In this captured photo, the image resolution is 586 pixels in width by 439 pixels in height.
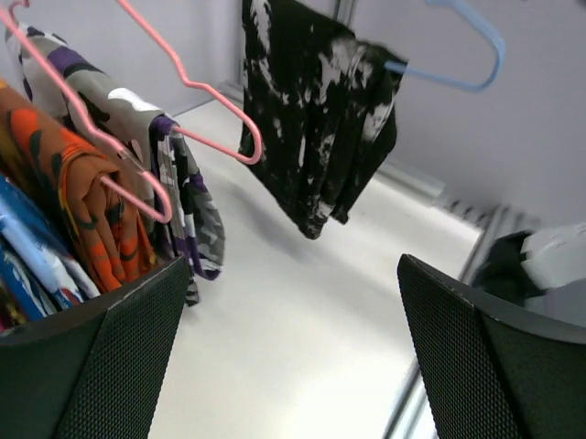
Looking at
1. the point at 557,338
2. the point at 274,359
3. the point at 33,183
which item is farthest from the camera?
the point at 274,359

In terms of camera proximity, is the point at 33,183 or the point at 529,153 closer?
the point at 33,183

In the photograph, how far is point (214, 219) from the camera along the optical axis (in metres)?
0.423

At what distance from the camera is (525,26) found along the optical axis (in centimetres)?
57.5

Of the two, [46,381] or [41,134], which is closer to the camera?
[46,381]

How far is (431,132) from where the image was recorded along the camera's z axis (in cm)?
76.3

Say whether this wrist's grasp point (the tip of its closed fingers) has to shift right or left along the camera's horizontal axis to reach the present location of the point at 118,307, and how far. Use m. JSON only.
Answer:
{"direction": "left", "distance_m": 0.044}

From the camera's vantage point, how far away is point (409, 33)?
678mm

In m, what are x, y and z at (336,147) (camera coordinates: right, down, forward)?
(0.045, -0.084, 0.403)

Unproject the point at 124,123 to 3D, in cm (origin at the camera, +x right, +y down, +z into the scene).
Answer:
(-15.1, -8.7, 31.4)

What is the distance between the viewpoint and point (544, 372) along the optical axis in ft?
0.202

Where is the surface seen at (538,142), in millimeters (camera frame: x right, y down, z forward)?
(450, -149, 657)

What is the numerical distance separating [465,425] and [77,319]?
100 mm

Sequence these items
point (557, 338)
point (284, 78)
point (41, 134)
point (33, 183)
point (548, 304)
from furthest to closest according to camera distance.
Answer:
point (548, 304) → point (284, 78) → point (33, 183) → point (41, 134) → point (557, 338)

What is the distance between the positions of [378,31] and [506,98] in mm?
276

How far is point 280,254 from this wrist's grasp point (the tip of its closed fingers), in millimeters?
457

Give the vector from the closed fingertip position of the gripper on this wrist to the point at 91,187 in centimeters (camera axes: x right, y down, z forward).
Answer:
(-15.1, -4.3, 11.5)

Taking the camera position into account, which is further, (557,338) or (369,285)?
(369,285)

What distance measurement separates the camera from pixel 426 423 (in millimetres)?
439

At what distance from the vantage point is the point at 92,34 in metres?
0.622

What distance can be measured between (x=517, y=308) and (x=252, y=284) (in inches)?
19.22

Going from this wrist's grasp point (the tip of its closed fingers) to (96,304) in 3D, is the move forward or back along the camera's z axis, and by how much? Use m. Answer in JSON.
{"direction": "back", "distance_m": 0.055}

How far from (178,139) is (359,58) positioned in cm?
18.2

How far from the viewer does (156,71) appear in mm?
766

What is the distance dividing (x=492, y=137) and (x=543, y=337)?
74.2 cm

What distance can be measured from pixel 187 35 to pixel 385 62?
2.059 ft

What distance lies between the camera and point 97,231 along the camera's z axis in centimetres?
29.4
